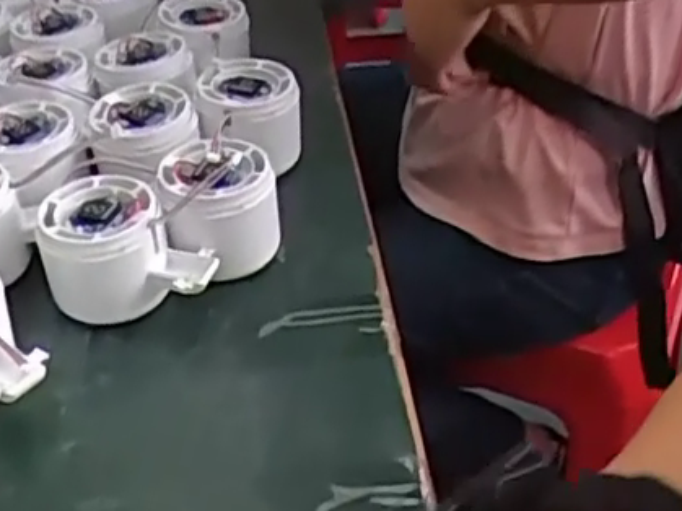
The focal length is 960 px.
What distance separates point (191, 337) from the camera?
0.444 meters

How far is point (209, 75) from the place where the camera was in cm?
54.1

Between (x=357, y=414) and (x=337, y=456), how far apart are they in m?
0.024

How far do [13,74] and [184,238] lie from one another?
0.181 meters

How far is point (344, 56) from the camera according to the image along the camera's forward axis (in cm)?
218.7

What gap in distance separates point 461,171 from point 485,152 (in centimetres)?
2.6

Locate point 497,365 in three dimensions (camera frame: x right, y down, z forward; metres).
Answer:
(0.144, 0.101, 0.883)

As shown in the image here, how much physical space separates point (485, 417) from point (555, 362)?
3.67 inches

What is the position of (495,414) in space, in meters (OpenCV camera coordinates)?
(0.150, 0.154, 0.930)

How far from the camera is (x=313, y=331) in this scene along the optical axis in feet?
1.466

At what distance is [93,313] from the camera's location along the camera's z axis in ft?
1.489

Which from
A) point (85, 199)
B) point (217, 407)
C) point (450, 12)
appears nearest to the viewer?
point (217, 407)

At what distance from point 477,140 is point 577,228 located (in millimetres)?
110

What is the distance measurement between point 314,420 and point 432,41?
0.383 metres

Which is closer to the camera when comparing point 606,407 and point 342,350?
point 342,350

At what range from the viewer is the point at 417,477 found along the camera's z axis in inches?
14.78

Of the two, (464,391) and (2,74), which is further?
(464,391)

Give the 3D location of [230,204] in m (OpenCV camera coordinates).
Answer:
(-0.052, -0.024, 0.451)

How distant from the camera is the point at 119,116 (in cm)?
51.5

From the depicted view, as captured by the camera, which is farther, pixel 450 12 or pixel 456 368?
pixel 456 368

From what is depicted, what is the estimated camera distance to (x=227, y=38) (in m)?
0.587

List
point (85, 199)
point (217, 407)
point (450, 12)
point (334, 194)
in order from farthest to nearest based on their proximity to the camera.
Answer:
point (450, 12), point (334, 194), point (85, 199), point (217, 407)

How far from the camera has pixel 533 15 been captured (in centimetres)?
72.0
